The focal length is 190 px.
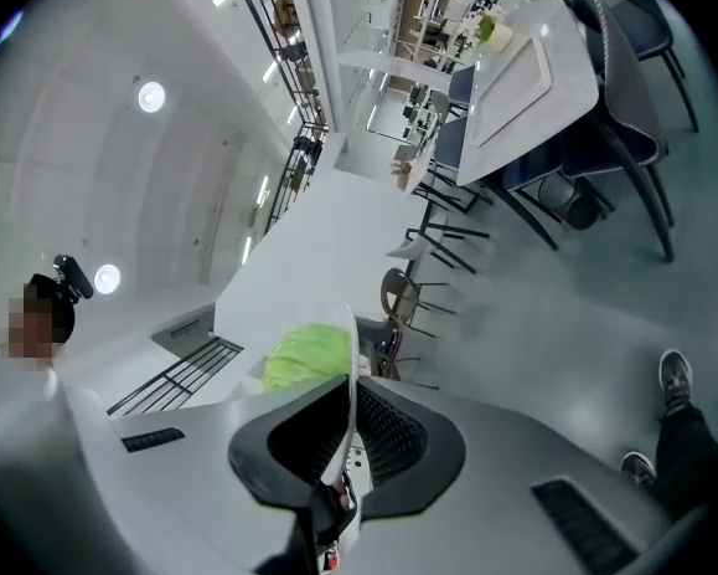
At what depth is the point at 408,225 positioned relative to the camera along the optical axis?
3159 mm

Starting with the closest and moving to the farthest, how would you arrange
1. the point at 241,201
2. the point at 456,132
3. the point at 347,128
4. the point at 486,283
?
the point at 456,132 → the point at 486,283 → the point at 347,128 → the point at 241,201

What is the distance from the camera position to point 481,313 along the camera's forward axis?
1.353 metres

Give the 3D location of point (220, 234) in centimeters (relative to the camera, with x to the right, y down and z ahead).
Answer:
(-446.4, -171.6, 503.5)

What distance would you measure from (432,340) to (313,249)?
7.828ft

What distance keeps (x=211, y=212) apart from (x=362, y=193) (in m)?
4.698

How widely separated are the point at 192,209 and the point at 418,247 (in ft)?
18.807

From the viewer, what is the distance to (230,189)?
476.1 cm

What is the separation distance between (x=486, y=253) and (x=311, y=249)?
2634mm

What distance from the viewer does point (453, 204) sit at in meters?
1.845

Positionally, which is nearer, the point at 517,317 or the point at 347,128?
the point at 517,317

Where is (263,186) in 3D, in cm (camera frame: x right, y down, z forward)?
(-365.1, -386.6, 616.1)

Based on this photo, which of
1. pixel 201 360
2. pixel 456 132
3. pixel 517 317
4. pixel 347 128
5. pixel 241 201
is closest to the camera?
pixel 456 132

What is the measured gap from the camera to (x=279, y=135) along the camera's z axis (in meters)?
4.846

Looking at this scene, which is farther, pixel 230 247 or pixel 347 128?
pixel 230 247

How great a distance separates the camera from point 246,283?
327.4cm

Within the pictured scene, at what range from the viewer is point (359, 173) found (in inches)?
202.94

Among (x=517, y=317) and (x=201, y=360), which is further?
(x=201, y=360)

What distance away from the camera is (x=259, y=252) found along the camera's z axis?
10.530ft

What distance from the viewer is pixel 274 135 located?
15.680ft

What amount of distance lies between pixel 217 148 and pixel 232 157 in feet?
2.157

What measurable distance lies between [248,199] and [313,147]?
308.6 cm

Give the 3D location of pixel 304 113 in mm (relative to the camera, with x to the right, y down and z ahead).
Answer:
(-1501, -4892, 3983)
